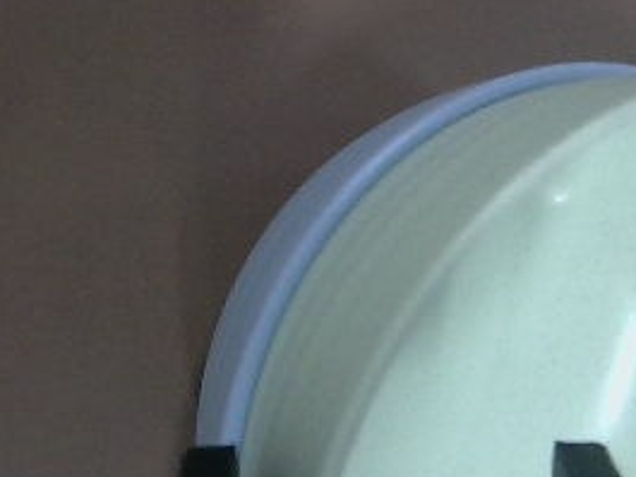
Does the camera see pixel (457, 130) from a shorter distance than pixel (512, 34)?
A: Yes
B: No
A

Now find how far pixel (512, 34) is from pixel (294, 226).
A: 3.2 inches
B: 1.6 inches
A

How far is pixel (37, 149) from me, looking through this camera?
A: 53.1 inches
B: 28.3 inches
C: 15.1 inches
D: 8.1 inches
D

